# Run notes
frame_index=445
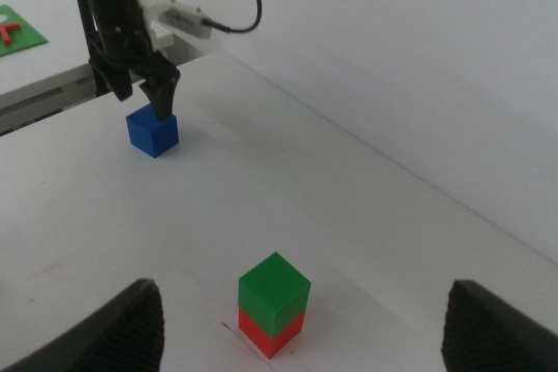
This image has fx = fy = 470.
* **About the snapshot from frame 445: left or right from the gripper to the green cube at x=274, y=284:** Left
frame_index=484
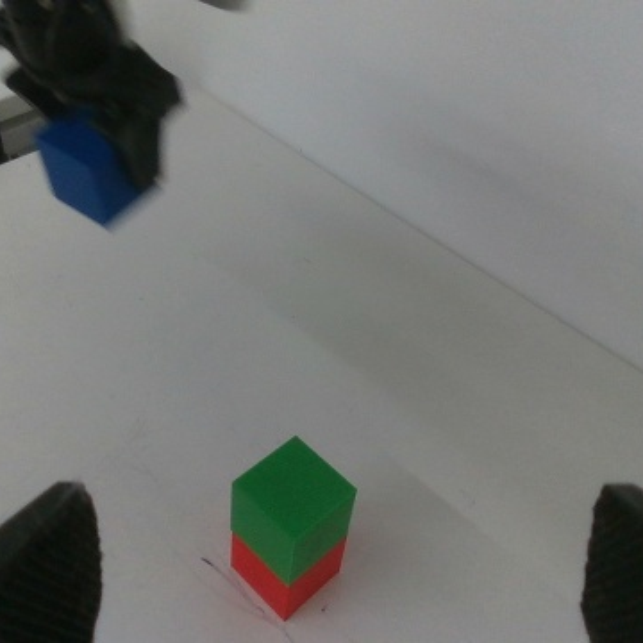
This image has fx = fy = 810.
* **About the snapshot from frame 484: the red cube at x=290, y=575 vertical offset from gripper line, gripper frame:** Down by 21 cm
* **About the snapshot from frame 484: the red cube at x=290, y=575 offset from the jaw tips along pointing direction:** 27 cm
